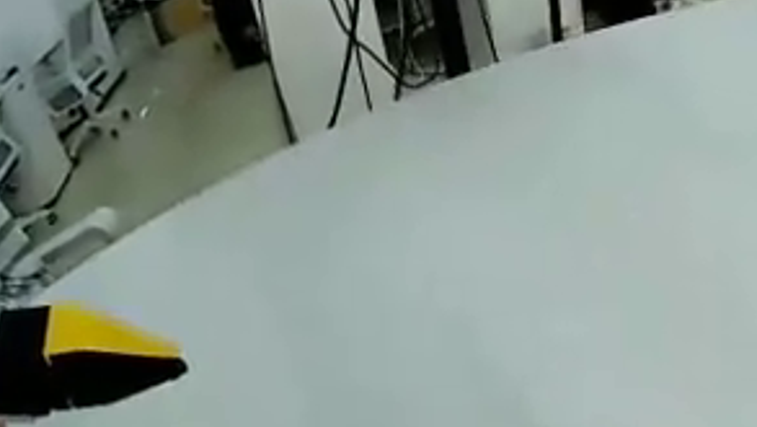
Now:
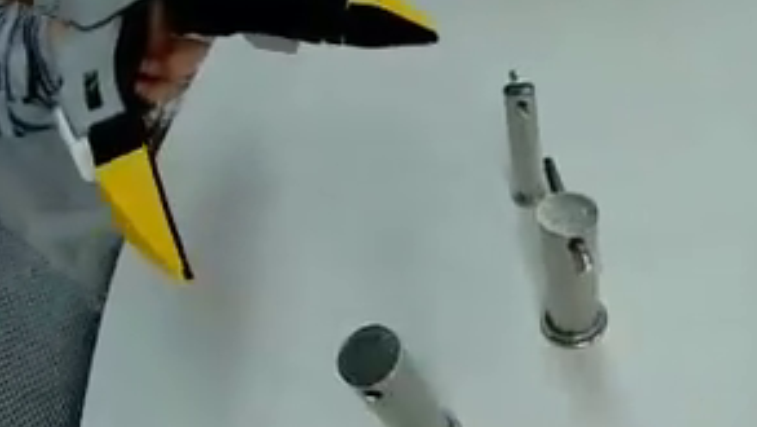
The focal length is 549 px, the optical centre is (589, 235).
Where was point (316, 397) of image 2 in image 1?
out of view
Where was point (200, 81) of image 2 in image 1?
hidden
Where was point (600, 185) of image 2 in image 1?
out of view
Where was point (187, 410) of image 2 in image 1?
out of view
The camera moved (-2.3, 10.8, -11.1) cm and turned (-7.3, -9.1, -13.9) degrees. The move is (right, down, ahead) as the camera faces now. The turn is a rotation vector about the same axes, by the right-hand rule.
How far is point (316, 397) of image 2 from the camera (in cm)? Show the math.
In image 1: out of view, so can't triangulate
Depth by eye ≈ 19.6 cm
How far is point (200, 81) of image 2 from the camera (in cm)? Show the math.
In image 1: hidden, so can't triangulate
Depth by eye ≈ 37.9 cm
